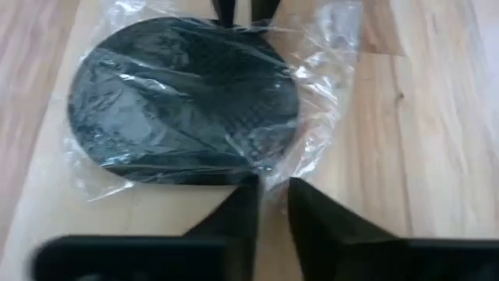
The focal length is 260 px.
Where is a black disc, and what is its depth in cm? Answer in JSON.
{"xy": [182, 106], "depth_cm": 11.4}
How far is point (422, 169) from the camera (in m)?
0.118
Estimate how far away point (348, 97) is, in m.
0.125
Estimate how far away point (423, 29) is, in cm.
14.1
